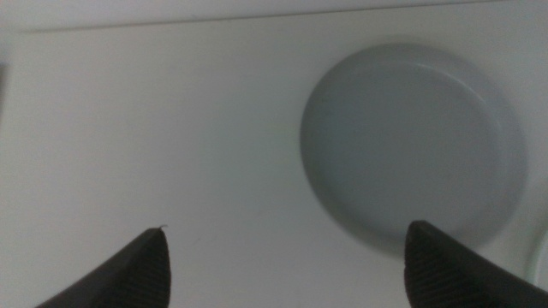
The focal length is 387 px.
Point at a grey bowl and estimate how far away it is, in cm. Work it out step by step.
Location: (411, 146)
Edges: (302, 159), (523, 135)
Size in pixels = √((523 - 302)² + (159 - 135)²) = 222 px
Actual size ≈ 20.0 cm
Distance from the camera = focal length × actual size / size in pixels = 387 × 20.0 / 222 = 34.9 cm
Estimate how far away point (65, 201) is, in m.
0.323
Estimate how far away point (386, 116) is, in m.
0.350
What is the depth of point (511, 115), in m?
0.354
